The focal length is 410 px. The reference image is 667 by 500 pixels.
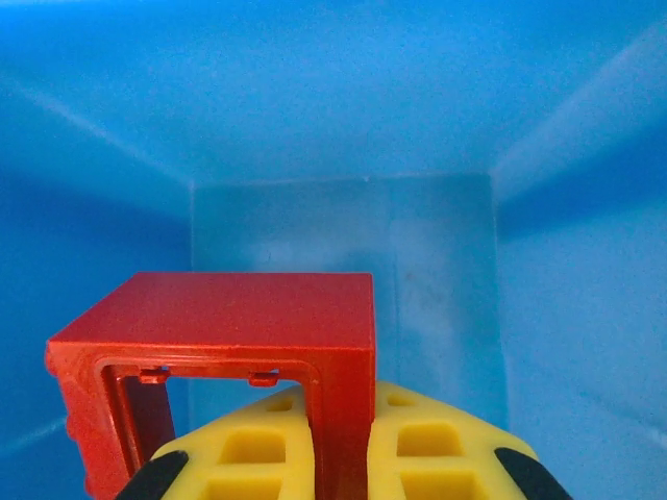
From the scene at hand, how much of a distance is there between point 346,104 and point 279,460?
8.1cm

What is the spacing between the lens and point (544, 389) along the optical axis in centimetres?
12.6

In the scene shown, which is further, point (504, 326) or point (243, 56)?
point (504, 326)

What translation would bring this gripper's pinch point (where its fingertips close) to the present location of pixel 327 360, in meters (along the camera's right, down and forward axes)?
(-0.002, -0.017, -0.025)

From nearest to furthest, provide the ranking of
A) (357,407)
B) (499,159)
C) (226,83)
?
(357,407) < (226,83) < (499,159)

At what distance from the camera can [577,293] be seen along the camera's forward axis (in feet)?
0.35

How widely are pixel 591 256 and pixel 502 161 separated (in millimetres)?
56

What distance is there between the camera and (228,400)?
16.4 centimetres

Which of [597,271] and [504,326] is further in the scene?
[504,326]

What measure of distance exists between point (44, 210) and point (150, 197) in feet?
0.15

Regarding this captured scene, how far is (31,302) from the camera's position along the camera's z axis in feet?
0.29

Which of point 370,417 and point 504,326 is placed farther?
point 504,326

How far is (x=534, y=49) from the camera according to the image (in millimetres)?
81

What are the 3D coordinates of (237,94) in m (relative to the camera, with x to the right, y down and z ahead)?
(-0.023, -0.037, 0.096)

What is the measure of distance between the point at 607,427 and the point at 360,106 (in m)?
0.10

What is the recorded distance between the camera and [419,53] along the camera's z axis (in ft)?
0.27

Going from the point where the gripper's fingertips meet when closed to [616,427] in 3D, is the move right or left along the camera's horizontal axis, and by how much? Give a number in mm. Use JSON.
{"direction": "right", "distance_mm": 63}

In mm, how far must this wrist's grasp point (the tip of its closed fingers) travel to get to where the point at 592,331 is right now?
65

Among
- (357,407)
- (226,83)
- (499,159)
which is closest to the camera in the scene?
(357,407)

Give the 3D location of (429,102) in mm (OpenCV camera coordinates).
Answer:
(24, -38, 103)

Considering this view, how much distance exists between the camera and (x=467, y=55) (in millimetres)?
83

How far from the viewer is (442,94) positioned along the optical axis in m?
0.10

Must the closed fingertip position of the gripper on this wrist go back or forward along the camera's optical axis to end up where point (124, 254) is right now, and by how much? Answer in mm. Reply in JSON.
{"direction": "forward", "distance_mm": 29}

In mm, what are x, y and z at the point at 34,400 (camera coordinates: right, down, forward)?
(-66, 33, 89)

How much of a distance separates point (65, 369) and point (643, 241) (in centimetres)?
11.3

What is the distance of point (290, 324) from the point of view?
0.07 meters

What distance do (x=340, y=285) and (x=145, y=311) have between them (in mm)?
39
